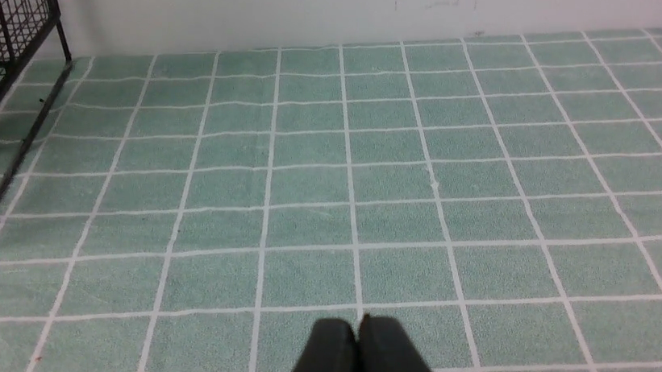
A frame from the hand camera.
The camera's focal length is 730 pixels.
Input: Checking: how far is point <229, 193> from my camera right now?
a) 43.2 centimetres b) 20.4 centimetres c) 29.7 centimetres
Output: a
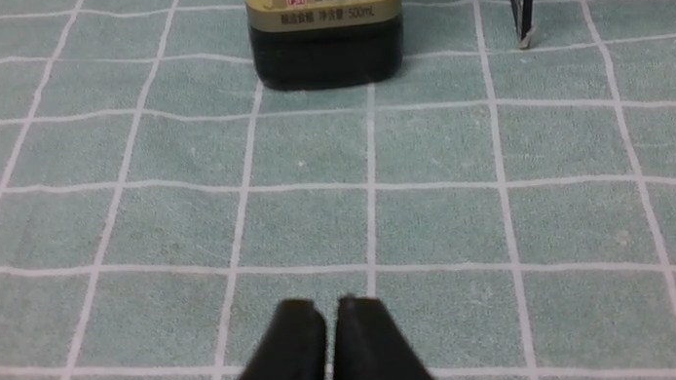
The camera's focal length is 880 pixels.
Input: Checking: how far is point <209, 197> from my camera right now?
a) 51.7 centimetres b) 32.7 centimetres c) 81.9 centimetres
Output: b
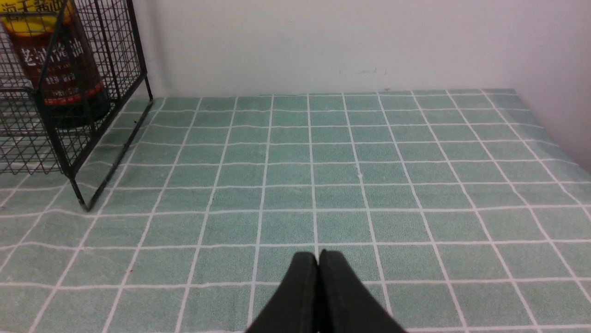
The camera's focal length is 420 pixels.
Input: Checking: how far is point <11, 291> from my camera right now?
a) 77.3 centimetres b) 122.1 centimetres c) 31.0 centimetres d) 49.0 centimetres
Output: c
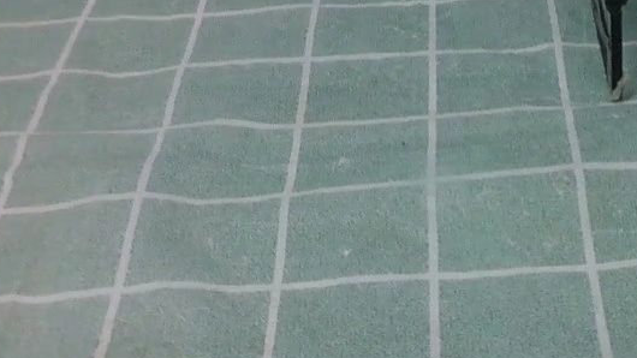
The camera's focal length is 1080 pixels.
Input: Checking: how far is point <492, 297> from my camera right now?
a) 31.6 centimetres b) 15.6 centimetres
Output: a
